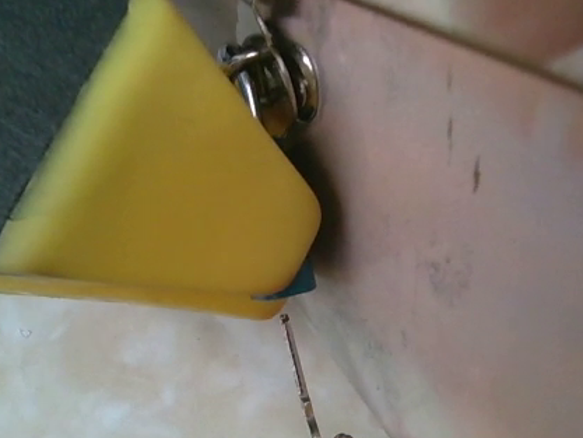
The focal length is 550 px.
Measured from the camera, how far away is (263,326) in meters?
0.21

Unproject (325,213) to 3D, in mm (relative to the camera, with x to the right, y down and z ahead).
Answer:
(5, -1, 89)

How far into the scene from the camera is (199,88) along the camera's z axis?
0.07 m

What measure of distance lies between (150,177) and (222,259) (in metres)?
0.01

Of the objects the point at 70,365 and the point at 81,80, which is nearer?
the point at 81,80

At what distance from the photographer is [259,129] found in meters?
0.07

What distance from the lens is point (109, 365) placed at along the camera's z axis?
0.22 metres

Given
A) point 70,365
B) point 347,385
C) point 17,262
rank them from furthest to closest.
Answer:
1. point 70,365
2. point 347,385
3. point 17,262

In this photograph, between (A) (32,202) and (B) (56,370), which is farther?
(B) (56,370)

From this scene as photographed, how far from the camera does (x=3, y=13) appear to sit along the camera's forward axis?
0.06m

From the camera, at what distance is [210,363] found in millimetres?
203

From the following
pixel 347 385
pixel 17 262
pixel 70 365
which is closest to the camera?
pixel 17 262

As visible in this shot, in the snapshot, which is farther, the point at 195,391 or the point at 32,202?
the point at 195,391

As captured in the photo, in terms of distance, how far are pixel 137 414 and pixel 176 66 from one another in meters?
0.17

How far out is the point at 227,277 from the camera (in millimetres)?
73

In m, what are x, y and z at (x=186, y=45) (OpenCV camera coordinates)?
(-0.012, -0.020, 0.065)

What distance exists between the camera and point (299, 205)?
7.9 centimetres

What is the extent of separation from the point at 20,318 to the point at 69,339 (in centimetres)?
3.4

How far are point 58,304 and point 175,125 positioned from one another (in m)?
0.21

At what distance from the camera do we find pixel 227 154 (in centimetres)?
7.0

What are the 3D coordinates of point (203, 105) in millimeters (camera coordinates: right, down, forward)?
(-10, -13, 67)

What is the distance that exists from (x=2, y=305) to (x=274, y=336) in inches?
5.58
